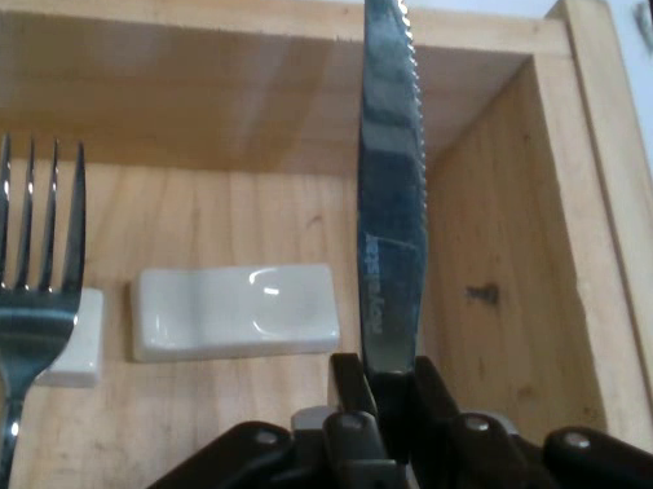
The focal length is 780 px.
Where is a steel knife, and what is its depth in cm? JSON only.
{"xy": [391, 183], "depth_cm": 17.0}
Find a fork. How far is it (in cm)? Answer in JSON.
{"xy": [26, 338], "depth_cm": 25.8}
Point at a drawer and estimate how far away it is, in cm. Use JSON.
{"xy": [215, 40], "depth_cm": 24.7}
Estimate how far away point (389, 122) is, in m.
0.168
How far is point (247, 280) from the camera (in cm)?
28.7
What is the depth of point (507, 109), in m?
0.270
